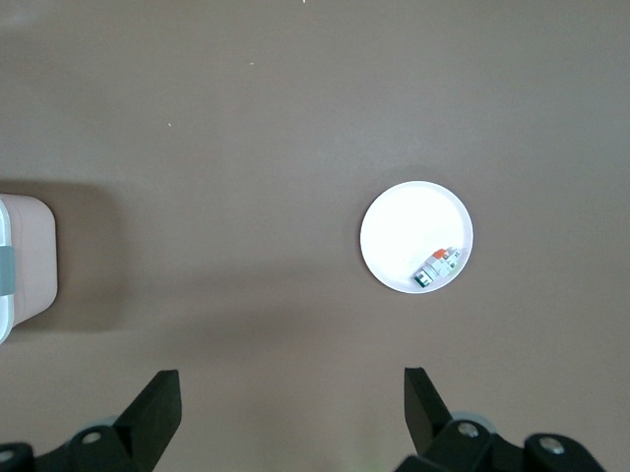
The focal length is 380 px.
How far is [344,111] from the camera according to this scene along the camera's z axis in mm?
620

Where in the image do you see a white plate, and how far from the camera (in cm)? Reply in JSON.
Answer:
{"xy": [403, 232], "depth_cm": 63.4}

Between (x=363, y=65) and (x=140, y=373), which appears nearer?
(x=363, y=65)

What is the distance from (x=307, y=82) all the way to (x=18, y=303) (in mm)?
539

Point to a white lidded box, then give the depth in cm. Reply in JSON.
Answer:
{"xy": [26, 265], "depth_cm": 54.4}

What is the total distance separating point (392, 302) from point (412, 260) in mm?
80

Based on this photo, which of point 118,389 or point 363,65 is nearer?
point 363,65

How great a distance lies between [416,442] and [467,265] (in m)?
0.56

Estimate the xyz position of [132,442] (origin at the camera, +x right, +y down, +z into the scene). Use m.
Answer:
(-0.056, 0.062, 0.113)

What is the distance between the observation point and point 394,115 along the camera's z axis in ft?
2.04

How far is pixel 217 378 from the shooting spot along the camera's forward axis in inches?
26.12

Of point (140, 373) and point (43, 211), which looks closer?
point (43, 211)

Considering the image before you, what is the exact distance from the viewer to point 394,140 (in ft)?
2.05

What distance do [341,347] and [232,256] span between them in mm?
243

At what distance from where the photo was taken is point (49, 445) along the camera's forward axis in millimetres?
676

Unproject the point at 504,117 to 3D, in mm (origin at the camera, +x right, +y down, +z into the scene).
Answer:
(307, -197, 620)

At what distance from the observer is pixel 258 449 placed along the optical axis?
0.68 m

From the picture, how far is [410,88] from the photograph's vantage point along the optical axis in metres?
0.62

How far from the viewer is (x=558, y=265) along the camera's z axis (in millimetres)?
642
